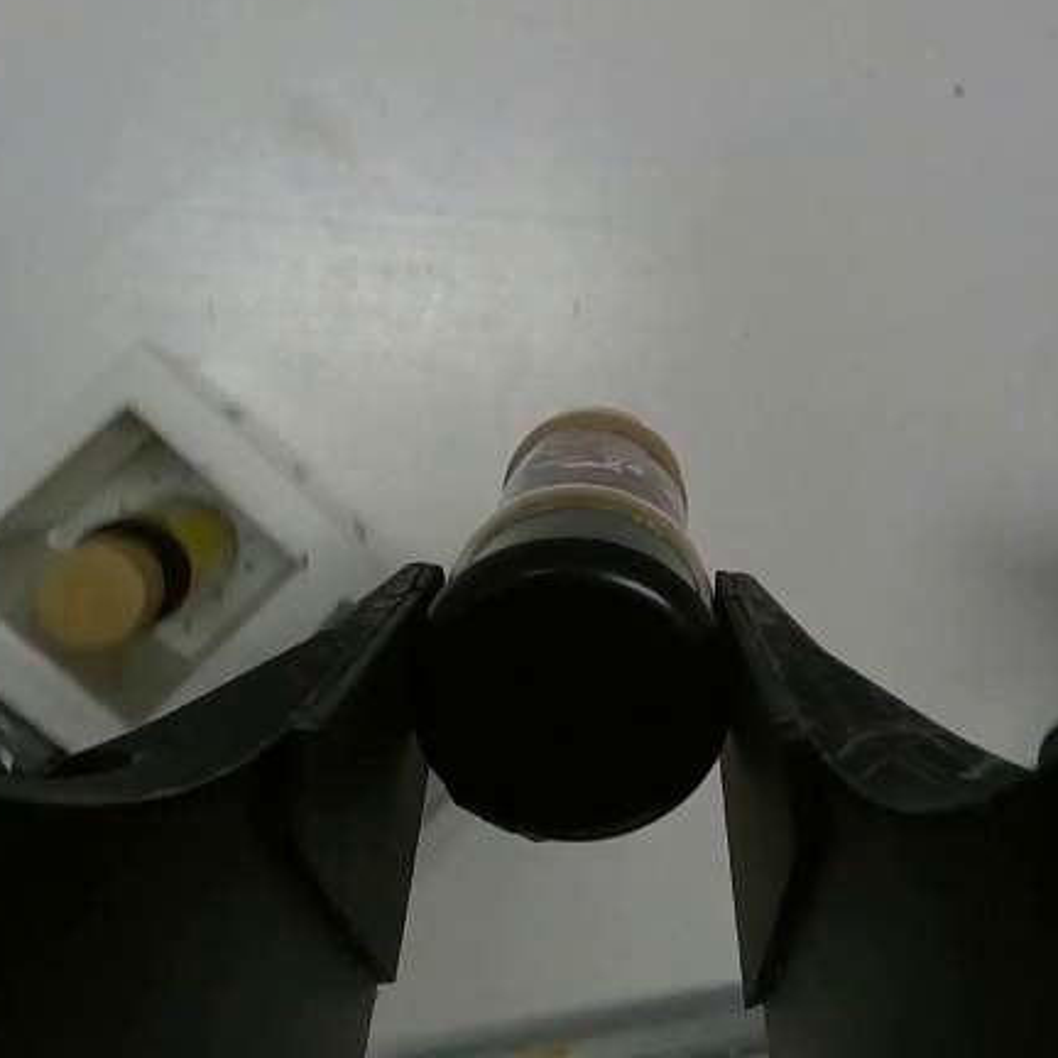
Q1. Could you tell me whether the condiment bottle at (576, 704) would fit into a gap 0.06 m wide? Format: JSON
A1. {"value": true}

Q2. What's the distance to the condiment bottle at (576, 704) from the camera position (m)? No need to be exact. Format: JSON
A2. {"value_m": 0.12}

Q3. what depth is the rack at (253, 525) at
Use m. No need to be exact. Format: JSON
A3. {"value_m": 0.34}

